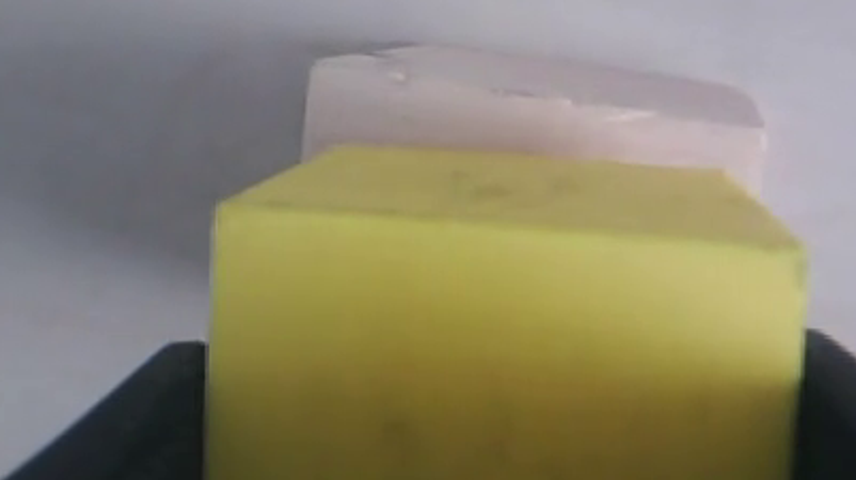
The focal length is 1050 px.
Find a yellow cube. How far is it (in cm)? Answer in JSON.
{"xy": [504, 382], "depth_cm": 9.9}
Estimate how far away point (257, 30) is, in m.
0.279
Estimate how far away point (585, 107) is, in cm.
18.0
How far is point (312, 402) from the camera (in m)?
0.099
